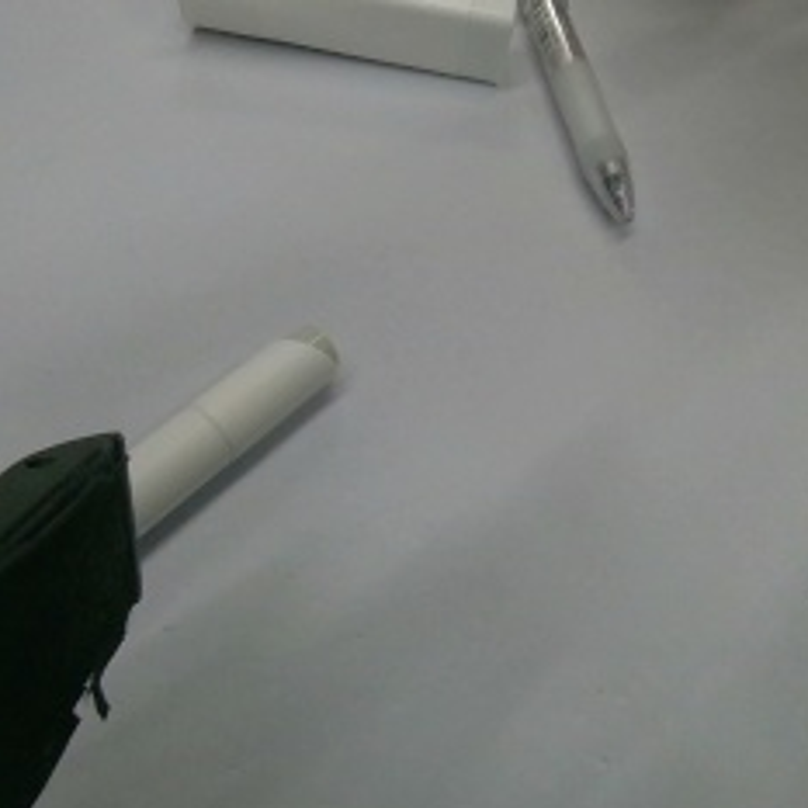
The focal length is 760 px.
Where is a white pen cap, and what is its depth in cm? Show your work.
Pixel: (237, 417)
Endpoints: (201, 397), (244, 451)
Apparent size = sqrt((244 - 201)^2 + (451 - 397)^2) = 69 px
True size: about 1.2 cm
Distance = focal length * true size / apparent size = 760 * 1.2 / 69 = 13.2 cm
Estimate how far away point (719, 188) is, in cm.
19.4
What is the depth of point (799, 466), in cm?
15.0
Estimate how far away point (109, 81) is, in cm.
19.5
